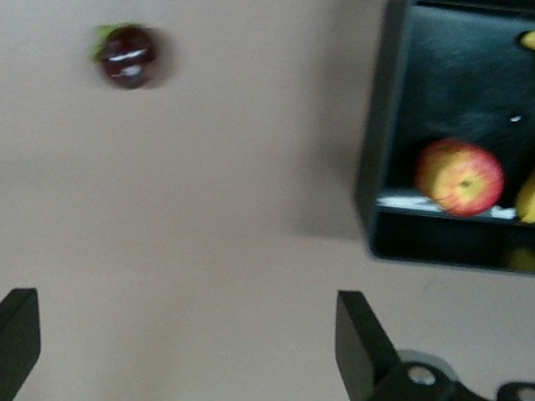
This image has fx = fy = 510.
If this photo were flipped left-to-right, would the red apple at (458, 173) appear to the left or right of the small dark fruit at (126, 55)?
Left
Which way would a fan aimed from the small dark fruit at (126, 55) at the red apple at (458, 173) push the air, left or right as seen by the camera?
Right
